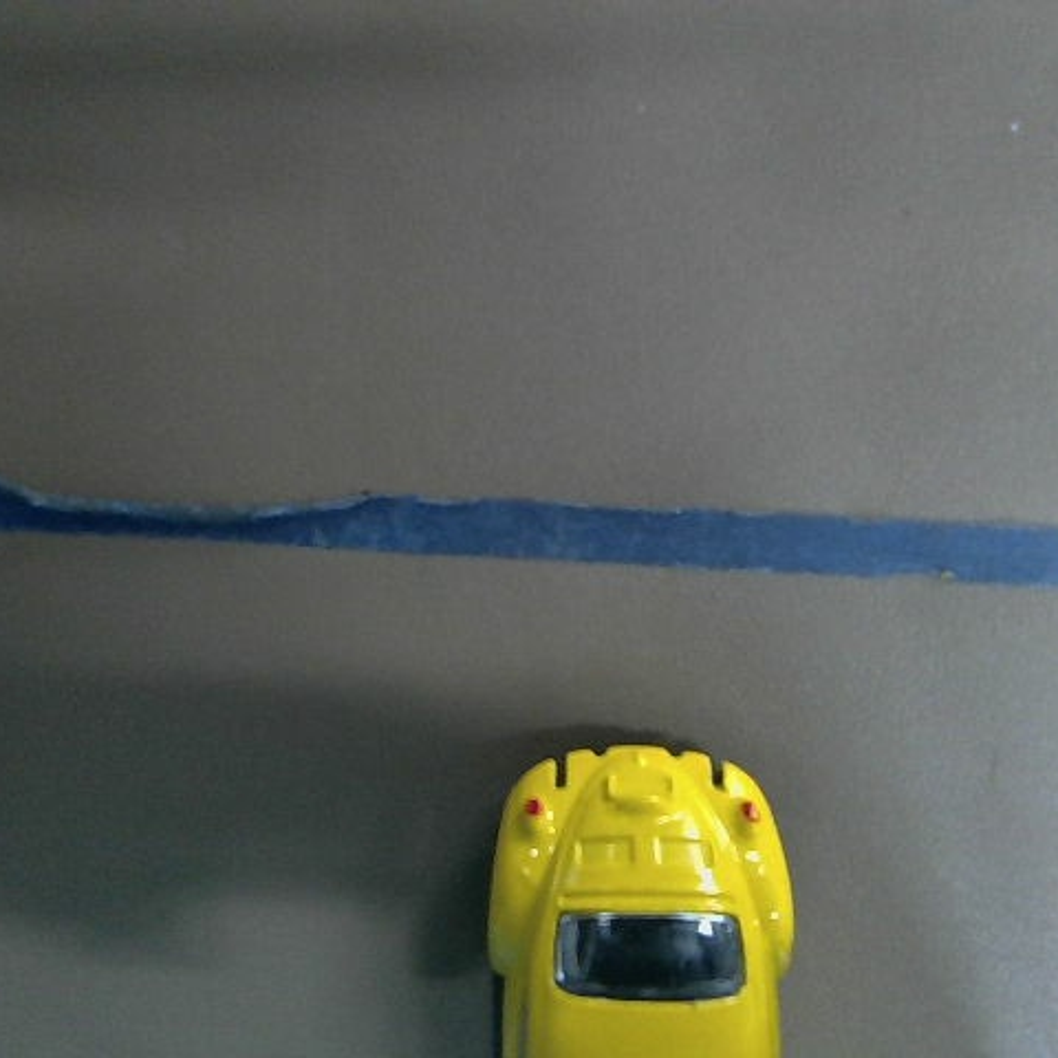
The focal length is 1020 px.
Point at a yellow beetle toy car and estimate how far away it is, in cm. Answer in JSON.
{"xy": [642, 891], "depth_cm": 14.3}
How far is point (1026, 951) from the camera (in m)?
0.175
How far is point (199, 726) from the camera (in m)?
0.174
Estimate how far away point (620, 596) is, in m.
0.169
